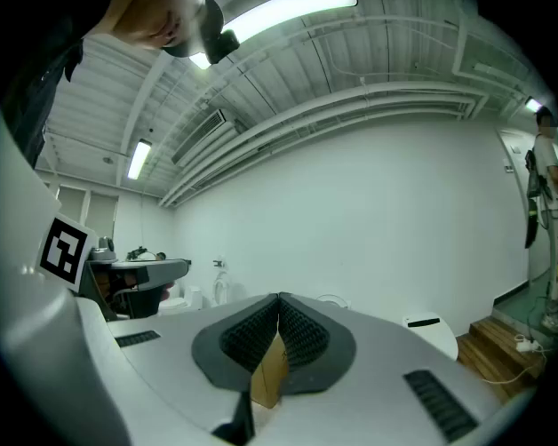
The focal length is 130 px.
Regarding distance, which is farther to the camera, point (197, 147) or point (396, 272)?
point (197, 147)

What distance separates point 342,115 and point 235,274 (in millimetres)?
2420

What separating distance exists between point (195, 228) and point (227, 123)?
2039mm

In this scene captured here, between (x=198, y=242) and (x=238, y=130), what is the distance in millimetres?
2034

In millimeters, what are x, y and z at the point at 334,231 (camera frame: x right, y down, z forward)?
(542, 83, 1251)

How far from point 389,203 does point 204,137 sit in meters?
2.166

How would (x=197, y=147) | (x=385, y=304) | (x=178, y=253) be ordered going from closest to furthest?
(x=385, y=304), (x=197, y=147), (x=178, y=253)

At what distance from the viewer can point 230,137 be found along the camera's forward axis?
4.714 ft

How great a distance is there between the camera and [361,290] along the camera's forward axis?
1037mm

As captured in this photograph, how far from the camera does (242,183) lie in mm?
1976

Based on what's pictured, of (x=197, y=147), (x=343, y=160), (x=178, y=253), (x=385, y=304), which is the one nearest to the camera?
(x=385, y=304)

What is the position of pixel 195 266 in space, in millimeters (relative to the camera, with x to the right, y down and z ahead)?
(-1612, 831, 2276)

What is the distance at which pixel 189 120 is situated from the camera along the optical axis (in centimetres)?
125.9

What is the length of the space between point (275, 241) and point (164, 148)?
2207mm

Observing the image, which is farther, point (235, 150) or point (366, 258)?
point (235, 150)

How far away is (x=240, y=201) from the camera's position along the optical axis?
6.316ft

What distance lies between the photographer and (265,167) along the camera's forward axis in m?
1.809

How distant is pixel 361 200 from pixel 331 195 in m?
0.296

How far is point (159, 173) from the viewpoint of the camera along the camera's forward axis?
2.018 meters

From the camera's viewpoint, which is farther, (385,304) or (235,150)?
(235,150)

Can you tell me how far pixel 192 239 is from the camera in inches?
96.42

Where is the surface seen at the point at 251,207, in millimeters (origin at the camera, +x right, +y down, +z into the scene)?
(-382, -212, 1802)

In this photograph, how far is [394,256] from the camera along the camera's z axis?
951mm
